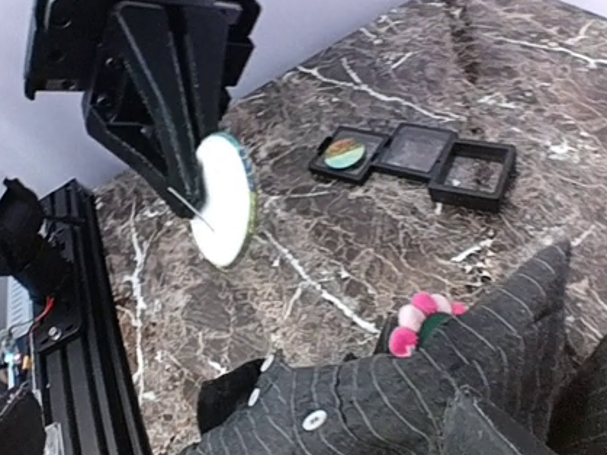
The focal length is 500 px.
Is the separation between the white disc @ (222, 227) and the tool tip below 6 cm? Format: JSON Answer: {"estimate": false}
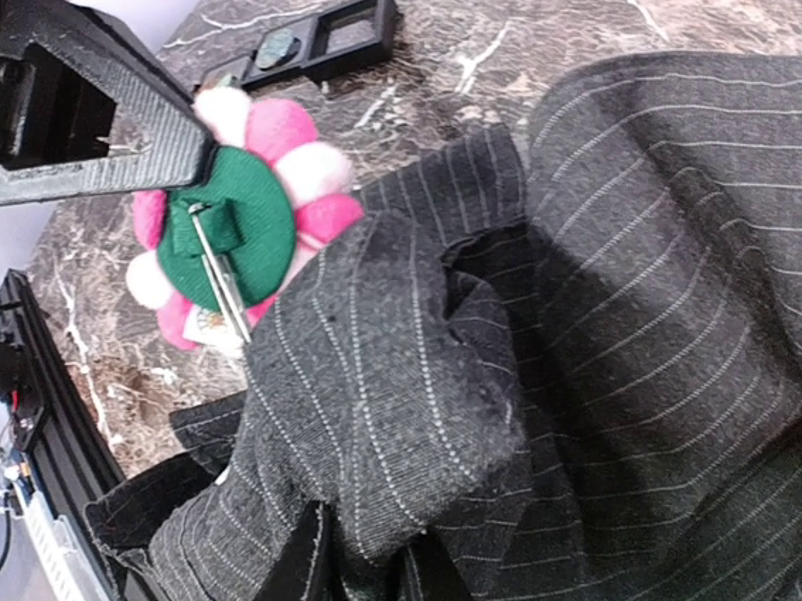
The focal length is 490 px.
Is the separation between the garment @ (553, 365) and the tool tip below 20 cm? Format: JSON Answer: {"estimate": true}
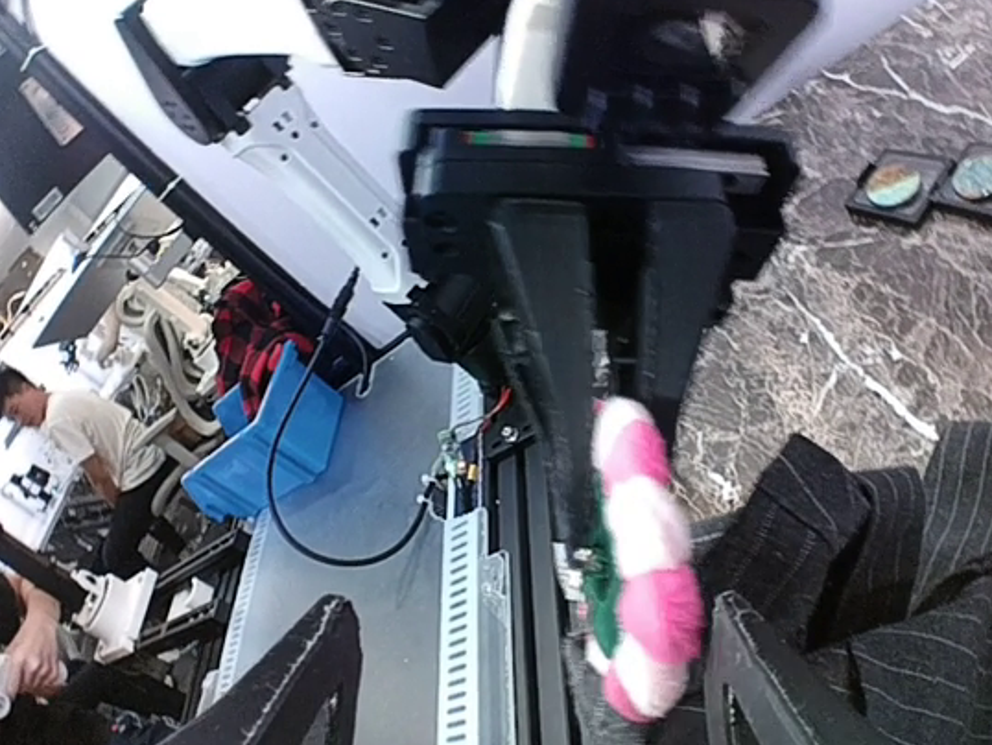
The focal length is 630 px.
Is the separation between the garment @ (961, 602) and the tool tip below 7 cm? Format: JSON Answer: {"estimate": false}
